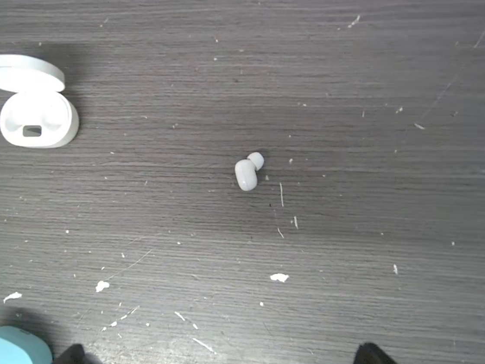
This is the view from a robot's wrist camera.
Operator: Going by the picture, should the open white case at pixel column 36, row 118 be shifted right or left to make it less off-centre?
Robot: right
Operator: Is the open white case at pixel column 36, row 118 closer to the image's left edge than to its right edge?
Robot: yes
